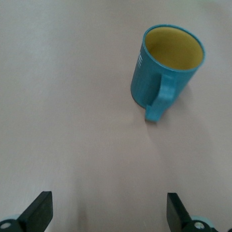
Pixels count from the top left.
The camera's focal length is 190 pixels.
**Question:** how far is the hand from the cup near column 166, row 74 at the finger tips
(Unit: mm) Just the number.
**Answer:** 142

